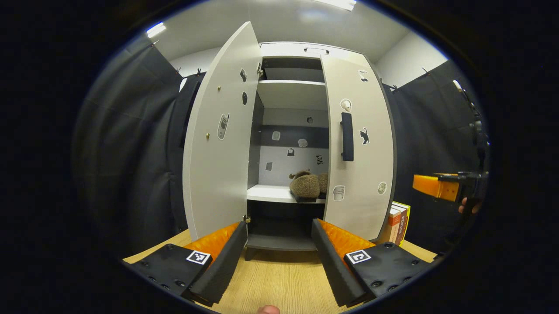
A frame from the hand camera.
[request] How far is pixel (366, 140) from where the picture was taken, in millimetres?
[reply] 344 millimetres
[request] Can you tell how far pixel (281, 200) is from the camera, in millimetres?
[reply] 394 millimetres
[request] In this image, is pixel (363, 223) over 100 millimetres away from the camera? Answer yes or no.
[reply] yes
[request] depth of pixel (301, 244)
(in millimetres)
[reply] 409 millimetres
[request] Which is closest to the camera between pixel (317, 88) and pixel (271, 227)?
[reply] pixel (317, 88)
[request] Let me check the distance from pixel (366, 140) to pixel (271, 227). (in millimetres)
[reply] 546 millimetres
